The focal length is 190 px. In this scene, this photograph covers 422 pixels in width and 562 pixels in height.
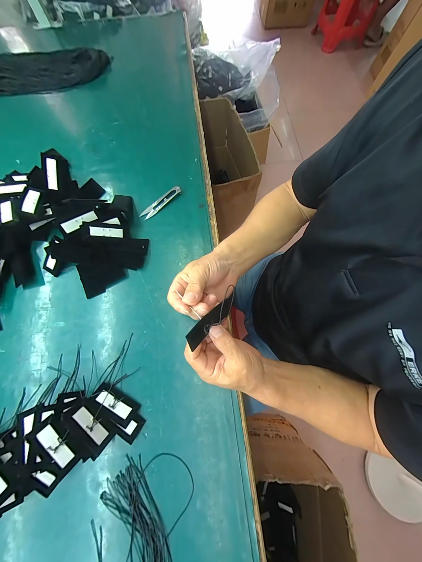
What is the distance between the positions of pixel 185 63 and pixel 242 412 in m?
0.88

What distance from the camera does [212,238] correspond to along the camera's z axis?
398 millimetres

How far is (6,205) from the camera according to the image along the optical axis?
1.171 ft

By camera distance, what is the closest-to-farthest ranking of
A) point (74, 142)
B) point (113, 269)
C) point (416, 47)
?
1. point (416, 47)
2. point (113, 269)
3. point (74, 142)

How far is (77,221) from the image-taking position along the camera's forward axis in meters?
0.34

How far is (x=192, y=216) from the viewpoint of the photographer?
410 mm

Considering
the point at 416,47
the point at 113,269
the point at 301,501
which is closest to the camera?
the point at 416,47

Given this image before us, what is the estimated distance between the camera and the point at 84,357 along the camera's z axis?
0.33 m

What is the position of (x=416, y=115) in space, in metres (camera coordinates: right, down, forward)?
(0.181, -0.146, 0.171)

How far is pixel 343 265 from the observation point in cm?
23.1

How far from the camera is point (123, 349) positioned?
334 millimetres

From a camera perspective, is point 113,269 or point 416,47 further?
point 113,269

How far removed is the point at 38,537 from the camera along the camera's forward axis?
26.2 cm

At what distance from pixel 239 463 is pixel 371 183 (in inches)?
15.67

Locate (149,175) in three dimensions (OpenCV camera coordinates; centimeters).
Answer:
(-13.8, -23.9, 43.7)

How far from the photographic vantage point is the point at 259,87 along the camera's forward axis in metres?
1.15

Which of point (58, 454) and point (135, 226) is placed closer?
point (58, 454)

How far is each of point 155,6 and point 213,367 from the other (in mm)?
2186

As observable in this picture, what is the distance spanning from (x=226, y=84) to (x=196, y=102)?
2.962 ft

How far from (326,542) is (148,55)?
1534 millimetres

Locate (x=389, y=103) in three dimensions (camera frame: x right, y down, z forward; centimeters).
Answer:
(17.7, -17.6, 19.2)

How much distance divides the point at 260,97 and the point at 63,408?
1675 millimetres

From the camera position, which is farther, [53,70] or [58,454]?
[53,70]
